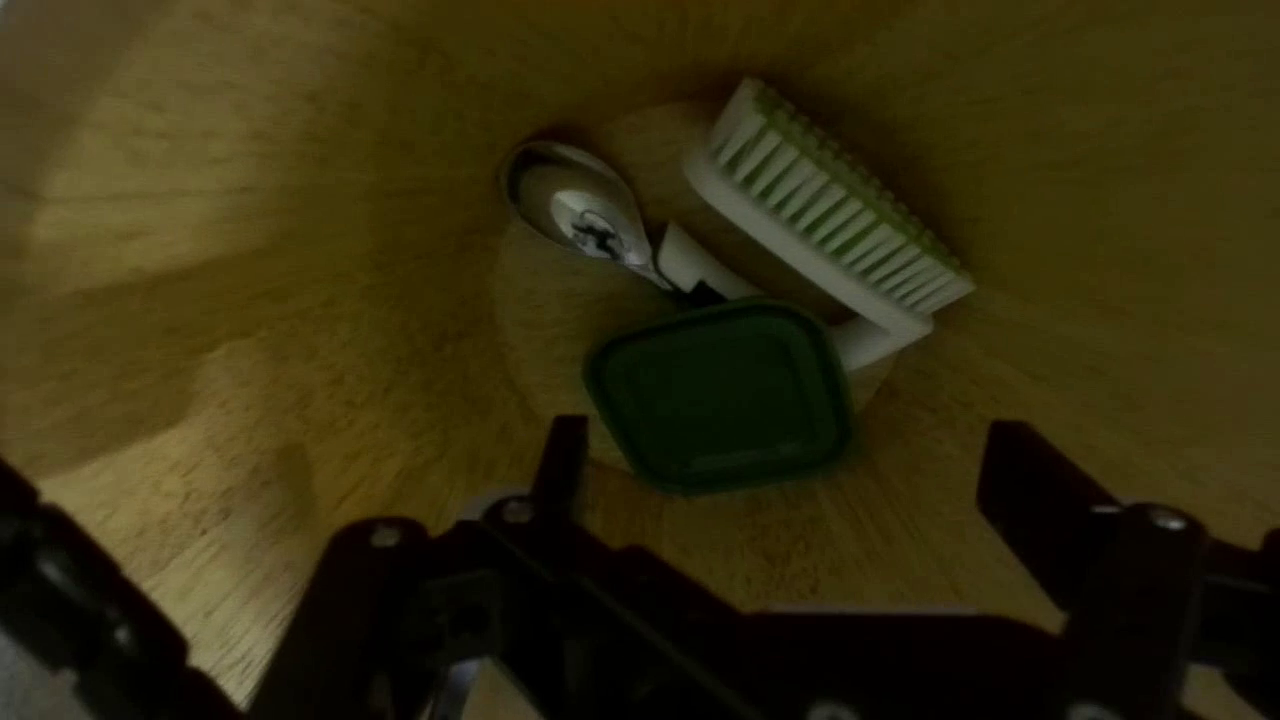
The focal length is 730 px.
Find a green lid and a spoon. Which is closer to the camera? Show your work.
Green lid: pixel (723, 400), depth ≈ 27.4 cm
Spoon: pixel (585, 204), depth ≈ 23.6 cm
Compare the depths: 23.6 < 27.4
Closer: spoon
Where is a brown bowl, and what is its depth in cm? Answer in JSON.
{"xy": [281, 301], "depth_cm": 17.6}
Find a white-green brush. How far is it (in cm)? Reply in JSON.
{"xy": [825, 214], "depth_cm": 22.5}
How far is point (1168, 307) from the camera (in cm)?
19.4
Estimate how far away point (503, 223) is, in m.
0.253
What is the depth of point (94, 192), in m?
0.114
